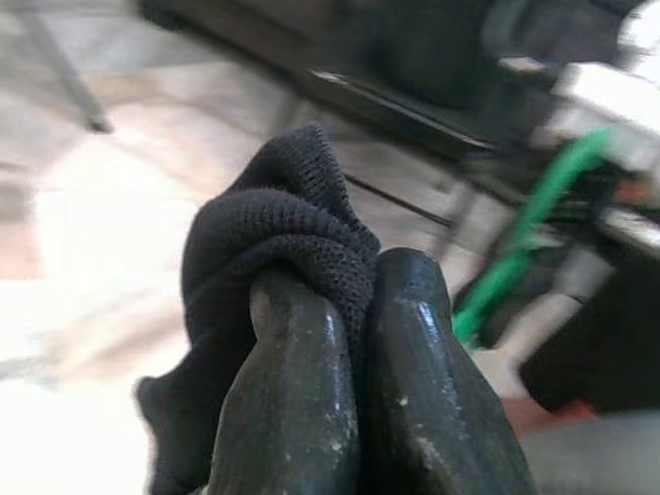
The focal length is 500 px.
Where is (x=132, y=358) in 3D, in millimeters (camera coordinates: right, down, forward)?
(-339, 192, 836)

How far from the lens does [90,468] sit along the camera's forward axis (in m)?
0.715

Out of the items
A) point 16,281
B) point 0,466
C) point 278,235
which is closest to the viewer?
point 278,235

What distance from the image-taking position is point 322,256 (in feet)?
0.263

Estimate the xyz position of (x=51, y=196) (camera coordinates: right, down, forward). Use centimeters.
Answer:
(-56.8, -10.4, 98.8)

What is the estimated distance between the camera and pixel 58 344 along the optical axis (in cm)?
81.2

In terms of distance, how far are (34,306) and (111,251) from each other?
171 millimetres

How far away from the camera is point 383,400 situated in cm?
6.1

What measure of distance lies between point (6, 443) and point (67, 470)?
0.100 meters

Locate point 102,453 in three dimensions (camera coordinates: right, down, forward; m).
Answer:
(-0.346, 0.314, 0.733)

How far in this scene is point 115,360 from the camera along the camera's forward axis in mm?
824

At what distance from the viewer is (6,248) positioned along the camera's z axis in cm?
88.8

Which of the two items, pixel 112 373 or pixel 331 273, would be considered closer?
pixel 331 273

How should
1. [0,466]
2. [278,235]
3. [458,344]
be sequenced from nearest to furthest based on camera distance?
[458,344] < [278,235] < [0,466]

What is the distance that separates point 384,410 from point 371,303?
0.061 ft

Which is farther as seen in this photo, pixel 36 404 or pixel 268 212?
pixel 36 404

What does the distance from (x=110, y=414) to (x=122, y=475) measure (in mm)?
98

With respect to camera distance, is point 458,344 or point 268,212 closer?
point 458,344

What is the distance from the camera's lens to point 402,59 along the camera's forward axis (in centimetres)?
88.3

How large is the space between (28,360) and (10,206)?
0.339 metres

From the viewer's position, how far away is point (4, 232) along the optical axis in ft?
2.976

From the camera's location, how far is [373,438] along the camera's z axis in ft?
0.198

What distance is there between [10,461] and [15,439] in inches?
1.27
